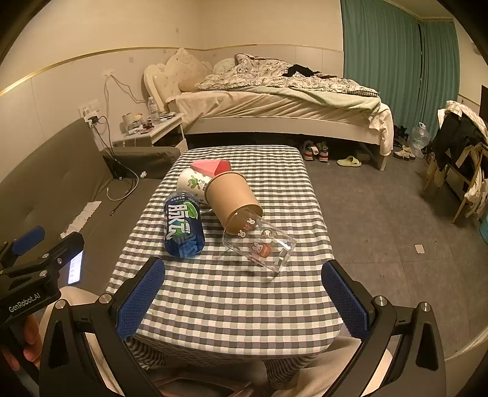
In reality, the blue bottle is 6 cm wide.
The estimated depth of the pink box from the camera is 42 cm.
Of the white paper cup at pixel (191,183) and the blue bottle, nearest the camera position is the blue bottle.
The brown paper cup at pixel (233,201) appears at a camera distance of 30 cm.
